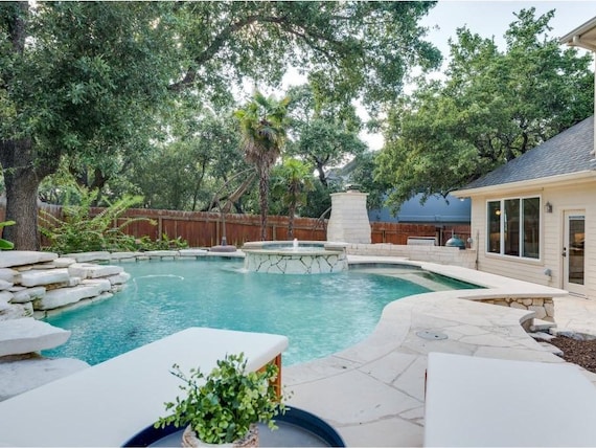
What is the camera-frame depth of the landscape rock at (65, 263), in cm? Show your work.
Edges: (52, 262), (76, 262)
Physical span across the view: about 38.4 cm
Span in pixels = 76 - 52 = 24 px
Focal length: about 400 px
Distance from the camera = focal length * physical span / span in pixels = 400 * 38.4 / 24 = 640.0 cm
